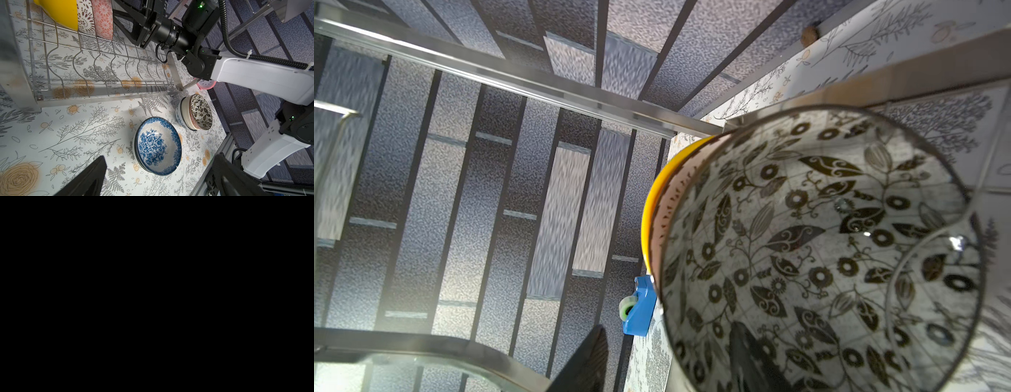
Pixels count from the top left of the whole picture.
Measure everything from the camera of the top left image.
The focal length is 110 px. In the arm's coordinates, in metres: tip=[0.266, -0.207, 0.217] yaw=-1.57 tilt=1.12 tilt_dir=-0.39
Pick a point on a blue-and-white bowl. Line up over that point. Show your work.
Blue-and-white bowl: pixel (158, 146)
Spot straight below the gripper: (100, 162)
Offset right in the picture ≈ 0.127 m
Offset up in the picture ≈ 0.037 m
Picture right, in the arm's axes = (cos(yaw), sin(yaw)) = (cos(-1.57), sin(-1.57)) = (0.001, -1.000)
Picture up, in the arm's axes = (-sin(yaw), cos(yaw)) = (1.000, 0.001)
Move = offset right × picture right + offset up × picture up = 0.127 × (0.001, -1.000) + 0.037 × (1.000, 0.001) = (0.037, -0.127) m
Target = tip + move = (0.266, -0.207) + (0.037, -0.127) = (0.303, -0.334) m
Distance to move = √(0.037² + (-0.127)²) = 0.132 m
Lined up to begin with (within 0.02 m)? 0.132 ≥ 0.02, so no
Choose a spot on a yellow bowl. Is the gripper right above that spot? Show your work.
Yellow bowl: pixel (59, 11)
Spot straight below the gripper: (100, 162)
Offset right in the picture ≈ -0.143 m
Offset up in the picture ≈ 0.219 m
Picture right, in the arm's axes = (cos(yaw), sin(yaw)) = (cos(-1.57), sin(-1.57)) = (0.001, -1.000)
Picture up, in the arm's axes = (-sin(yaw), cos(yaw)) = (1.000, 0.001)
Move = offset right × picture right + offset up × picture up = -0.143 × (0.001, -1.000) + 0.219 × (1.000, 0.001) = (0.219, 0.143) m
Target = tip + move = (0.266, -0.207) + (0.219, 0.143) = (0.485, -0.064) m
Distance to move = √(0.219² + 0.143²) = 0.262 m
Lined up (within 0.02 m)? 0.262 ≥ 0.02, so no
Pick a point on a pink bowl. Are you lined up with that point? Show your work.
Pink bowl: pixel (103, 19)
Spot straight below the gripper: (100, 162)
Offset right in the picture ≈ -0.079 m (as if seen from straight overhead; perspective puts the point's pixel right of the landing spot)
Offset up in the picture ≈ 0.245 m
Picture right, in the arm's axes = (cos(yaw), sin(yaw)) = (cos(-1.57), sin(-1.57)) = (0.001, -1.000)
Picture up, in the arm's axes = (-sin(yaw), cos(yaw)) = (1.000, 0.001)
Move = offset right × picture right + offset up × picture up = -0.079 × (0.001, -1.000) + 0.245 × (1.000, 0.001) = (0.245, 0.079) m
Target = tip + move = (0.266, -0.207) + (0.245, 0.079) = (0.511, -0.128) m
Distance to move = √(0.245² + 0.079²) = 0.257 m
Lined up (within 0.02 m)? 0.257 ≥ 0.02, so no
